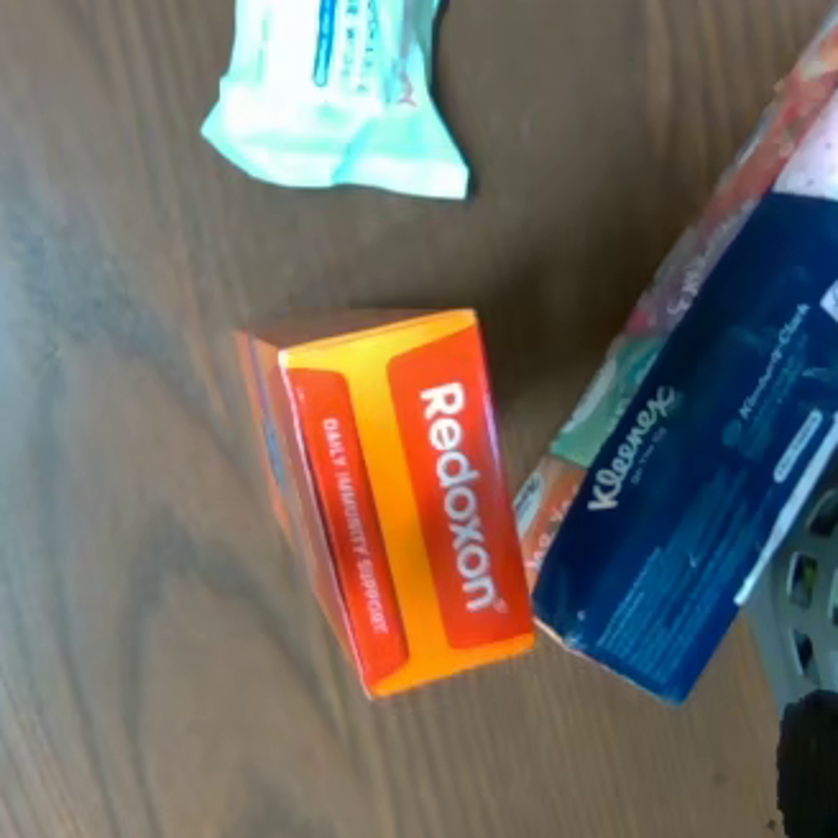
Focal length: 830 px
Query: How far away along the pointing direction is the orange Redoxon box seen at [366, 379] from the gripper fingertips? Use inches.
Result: 2.6 in
